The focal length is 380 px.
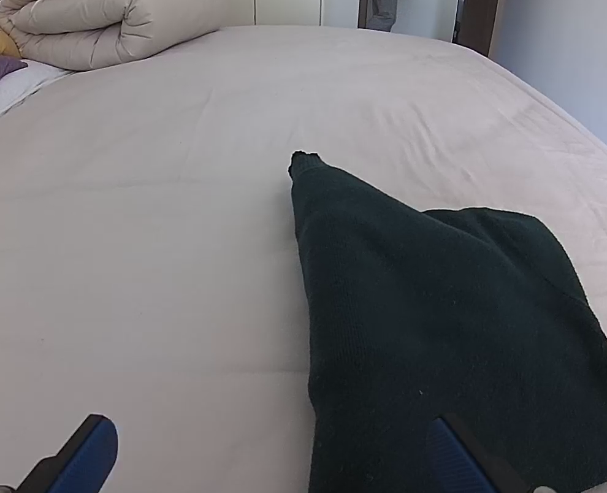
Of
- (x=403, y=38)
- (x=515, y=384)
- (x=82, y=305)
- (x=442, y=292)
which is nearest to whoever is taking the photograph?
(x=515, y=384)

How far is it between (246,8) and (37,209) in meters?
2.32

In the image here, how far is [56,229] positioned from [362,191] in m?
0.30

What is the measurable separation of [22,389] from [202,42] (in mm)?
1224

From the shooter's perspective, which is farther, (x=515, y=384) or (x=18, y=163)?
(x=18, y=163)

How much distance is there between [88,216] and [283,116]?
1.032 feet

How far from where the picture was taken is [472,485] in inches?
2.92

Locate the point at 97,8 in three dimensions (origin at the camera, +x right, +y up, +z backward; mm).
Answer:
(-569, 740, -829)

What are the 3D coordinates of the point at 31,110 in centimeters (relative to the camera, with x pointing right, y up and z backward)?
(-63.4, 36.2, -69.5)

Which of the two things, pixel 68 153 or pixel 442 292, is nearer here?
pixel 442 292

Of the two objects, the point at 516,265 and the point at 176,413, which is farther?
the point at 516,265

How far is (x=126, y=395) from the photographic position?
0.20 m

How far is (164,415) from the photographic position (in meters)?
0.20

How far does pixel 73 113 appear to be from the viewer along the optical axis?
0.62 metres

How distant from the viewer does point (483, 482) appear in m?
0.07

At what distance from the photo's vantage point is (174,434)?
187mm

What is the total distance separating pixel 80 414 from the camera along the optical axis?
18.9 cm

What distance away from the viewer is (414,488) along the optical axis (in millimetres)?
141

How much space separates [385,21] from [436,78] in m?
2.56

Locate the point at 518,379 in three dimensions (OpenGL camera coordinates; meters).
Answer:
(0.125, -0.070, -0.181)

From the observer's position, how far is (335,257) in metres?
0.24

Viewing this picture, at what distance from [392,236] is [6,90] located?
3.777 feet

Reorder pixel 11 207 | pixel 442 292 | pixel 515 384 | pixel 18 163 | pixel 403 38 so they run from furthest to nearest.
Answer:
pixel 403 38
pixel 18 163
pixel 11 207
pixel 442 292
pixel 515 384
